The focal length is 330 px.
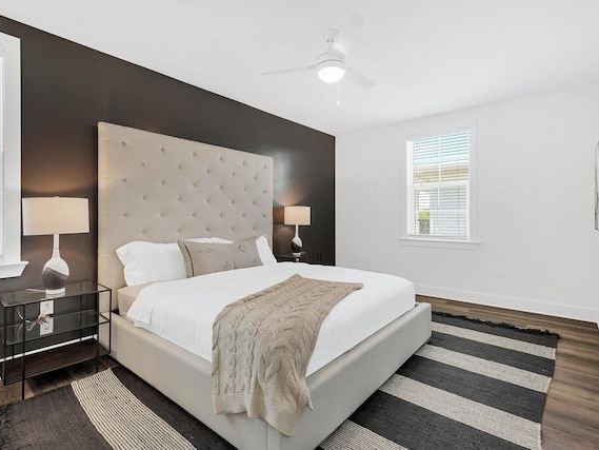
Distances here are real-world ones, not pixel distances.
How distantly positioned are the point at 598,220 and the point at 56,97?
476 cm

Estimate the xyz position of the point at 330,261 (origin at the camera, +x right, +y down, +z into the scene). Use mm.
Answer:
(515, 622, 5610)

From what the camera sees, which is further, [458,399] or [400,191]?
[400,191]

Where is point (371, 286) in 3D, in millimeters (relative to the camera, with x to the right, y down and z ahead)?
(543, 464, 2524)

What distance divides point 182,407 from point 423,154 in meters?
4.36

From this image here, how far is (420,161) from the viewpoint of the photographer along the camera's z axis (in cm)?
487

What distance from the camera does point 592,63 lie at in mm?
3108

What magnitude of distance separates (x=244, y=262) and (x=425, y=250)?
2810mm

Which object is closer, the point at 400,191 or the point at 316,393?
the point at 316,393

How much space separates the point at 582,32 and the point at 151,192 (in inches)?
148

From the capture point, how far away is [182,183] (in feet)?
10.8

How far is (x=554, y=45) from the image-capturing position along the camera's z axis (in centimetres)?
276

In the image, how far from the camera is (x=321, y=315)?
180 cm

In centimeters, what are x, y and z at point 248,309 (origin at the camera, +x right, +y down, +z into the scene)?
(-28, 47, 183)

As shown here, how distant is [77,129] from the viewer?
8.82ft

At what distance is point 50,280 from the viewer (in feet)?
7.51

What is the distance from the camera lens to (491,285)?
4.26 meters

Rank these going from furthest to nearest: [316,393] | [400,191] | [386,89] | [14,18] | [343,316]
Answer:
[400,191]
[386,89]
[14,18]
[343,316]
[316,393]

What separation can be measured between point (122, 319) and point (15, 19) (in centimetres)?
232

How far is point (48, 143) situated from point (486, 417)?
352 cm

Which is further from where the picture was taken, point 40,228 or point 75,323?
point 75,323

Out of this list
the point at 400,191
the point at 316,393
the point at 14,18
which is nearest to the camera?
the point at 316,393

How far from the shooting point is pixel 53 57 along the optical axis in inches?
100
